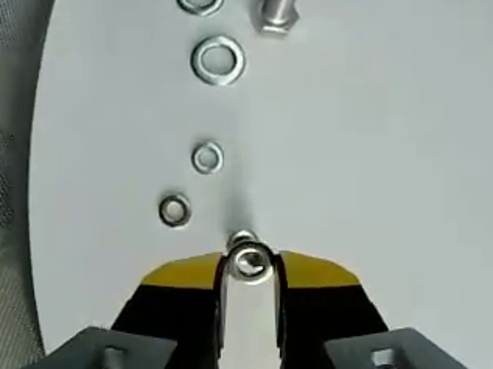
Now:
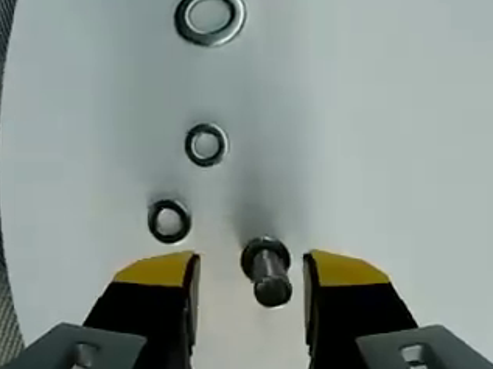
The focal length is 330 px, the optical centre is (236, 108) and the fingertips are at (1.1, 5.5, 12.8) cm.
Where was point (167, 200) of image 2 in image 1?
[173, 196]
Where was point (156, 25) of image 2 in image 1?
[172, 62]
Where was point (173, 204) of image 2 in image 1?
[178, 199]
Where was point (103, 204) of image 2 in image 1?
[122, 196]
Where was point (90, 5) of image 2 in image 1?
[119, 35]
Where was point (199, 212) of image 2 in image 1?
[198, 207]
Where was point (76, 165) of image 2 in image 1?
[101, 165]
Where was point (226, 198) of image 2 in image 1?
[219, 199]
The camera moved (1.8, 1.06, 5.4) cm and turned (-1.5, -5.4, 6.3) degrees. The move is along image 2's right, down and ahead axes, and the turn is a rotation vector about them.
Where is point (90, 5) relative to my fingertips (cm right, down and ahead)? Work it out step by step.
Same point in image 1: (119, 35)
Lens distortion: too large to triangulate
Depth by eye ≈ 17.3 cm
Right of the camera ≈ -8.5 cm
Down from the camera ≈ -6.0 cm
Offset = (right, down, depth) − fingertips = (-8.5, -6.0, 17.3) − (1.1, 5.5, 12.8) = (-9.6, -11.5, 4.5) cm
Between the fingers? no
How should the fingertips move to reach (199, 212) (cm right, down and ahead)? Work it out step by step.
Same point in image 1: (198, 207)
Lens distortion: small
Without the rotation = (198, 207) rotated by (1.5, 5.4, -6.3) degrees = (240, 199)
Shift in x = 240 − 199 = 41 px
Pixels from centre = 240 − 236 = 4 px
Depth = (focal length × move right − pixels from centre × move ahead) / shift = (330 × 1.8 − 4 × 5.4) / 41 = (594 − 21.6) / 41 = 572.4 / 41 = 14.0 cm
Right of the camera ≈ -1.6 cm
Down from the camera ≈ 4.6 cm
Offset = (right, down, depth) − fingertips = (-1.6, 4.6, 14.0) − (1.1, 5.5, 12.8) = (-2.7, -0.9, 1.2) cm
Between the fingers? maybe
